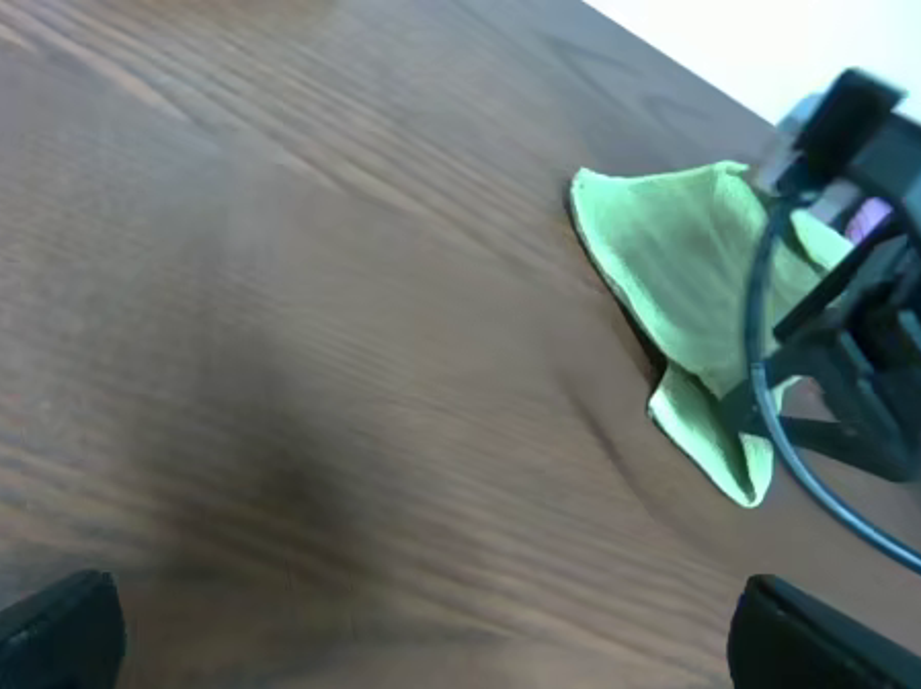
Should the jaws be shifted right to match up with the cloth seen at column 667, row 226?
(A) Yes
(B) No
A
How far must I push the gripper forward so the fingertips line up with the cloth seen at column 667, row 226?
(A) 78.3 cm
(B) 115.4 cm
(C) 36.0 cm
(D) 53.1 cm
C
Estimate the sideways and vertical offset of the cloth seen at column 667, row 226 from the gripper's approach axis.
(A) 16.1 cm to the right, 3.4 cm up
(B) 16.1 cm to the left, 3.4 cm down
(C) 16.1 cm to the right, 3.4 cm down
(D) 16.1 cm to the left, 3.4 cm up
C
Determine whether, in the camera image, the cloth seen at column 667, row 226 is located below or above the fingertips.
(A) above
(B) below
A
